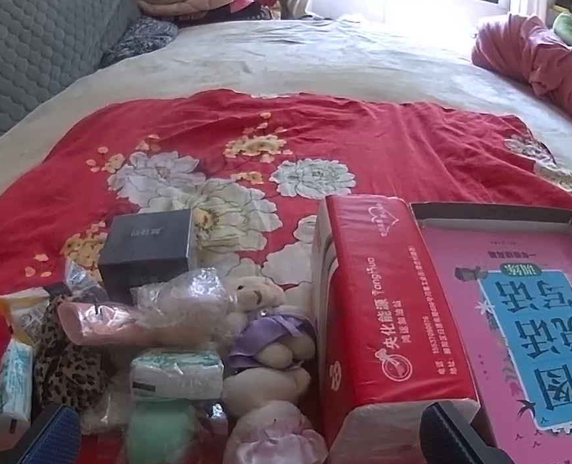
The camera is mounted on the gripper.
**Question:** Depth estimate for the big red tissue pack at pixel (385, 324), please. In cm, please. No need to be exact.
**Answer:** 21 centimetres

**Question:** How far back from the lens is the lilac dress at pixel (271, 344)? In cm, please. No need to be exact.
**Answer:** 26 centimetres

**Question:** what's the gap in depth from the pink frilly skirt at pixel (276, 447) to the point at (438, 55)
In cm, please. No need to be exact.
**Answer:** 98 centimetres

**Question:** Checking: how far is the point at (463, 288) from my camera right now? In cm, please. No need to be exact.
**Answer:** 34 centimetres

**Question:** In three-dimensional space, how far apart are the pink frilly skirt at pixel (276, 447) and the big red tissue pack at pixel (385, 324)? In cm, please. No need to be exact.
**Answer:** 9 centimetres

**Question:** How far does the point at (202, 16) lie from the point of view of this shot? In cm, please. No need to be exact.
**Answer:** 172 centimetres

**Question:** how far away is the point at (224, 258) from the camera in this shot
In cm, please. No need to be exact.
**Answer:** 39 centimetres

